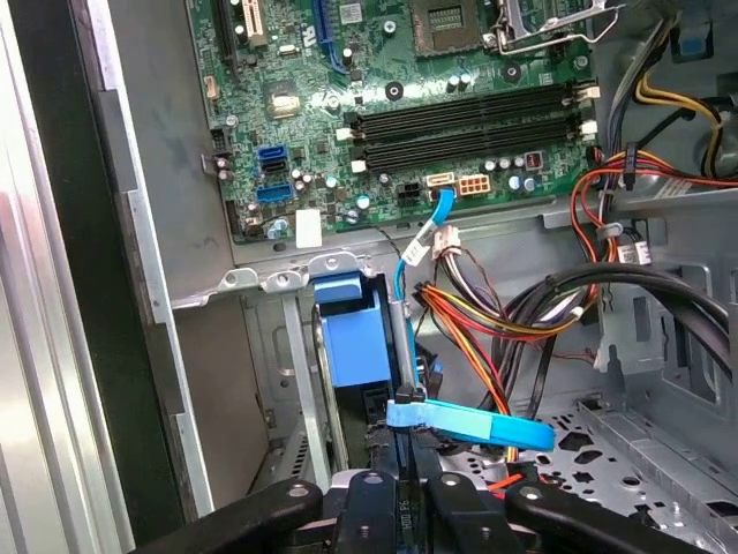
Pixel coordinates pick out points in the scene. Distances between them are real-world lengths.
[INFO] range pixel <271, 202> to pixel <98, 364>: 0.175 m
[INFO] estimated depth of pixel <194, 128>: 0.280 m
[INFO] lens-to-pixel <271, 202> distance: 0.305 m
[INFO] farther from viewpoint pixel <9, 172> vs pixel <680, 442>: pixel <9, 172>
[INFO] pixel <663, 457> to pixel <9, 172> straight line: 0.465 m
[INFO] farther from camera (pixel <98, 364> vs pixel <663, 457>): pixel <663, 457>
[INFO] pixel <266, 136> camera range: 0.303 m
